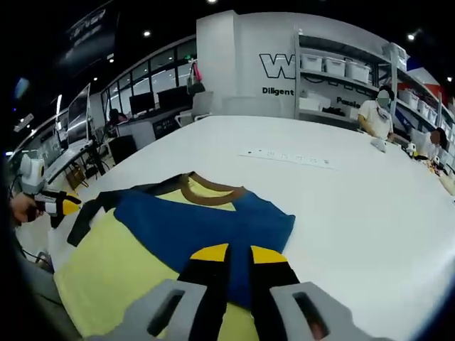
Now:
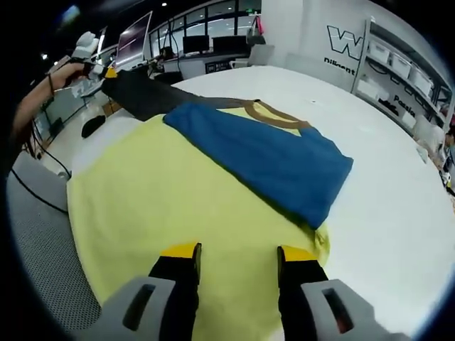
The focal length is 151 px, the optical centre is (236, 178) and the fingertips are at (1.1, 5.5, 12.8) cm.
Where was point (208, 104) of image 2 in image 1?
[148, 193]
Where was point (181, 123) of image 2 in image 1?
[128, 218]
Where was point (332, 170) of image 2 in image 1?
[269, 240]
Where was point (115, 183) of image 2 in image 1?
[91, 282]
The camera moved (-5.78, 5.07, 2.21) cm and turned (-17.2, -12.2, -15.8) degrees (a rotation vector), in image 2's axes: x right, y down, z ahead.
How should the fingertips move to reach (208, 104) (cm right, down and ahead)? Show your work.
Match in image 1: (148, 193)
Lens distortion: too large to triangulate
Depth: about 28.1 cm
Right of the camera: about -5.8 cm
Down from the camera: about -15.2 cm
Offset = (right, down, depth) - fingertips = (-5.8, -15.2, 28.1) - (1.1, 5.5, 12.8) = (-6.9, -20.7, 15.3) cm
Between the fingers? no
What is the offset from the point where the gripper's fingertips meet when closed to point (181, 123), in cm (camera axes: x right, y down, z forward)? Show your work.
Match in image 1: (128, 218)
Lens distortion: too large to triangulate
Depth: about 23.3 cm
Right of the camera: about -9.4 cm
Down from the camera: about -9.3 cm
Offset = (right, down, depth) - fingertips = (-9.4, -9.3, 23.3) - (1.1, 5.5, 12.8) = (-10.5, -14.8, 10.5) cm
Between the fingers? no
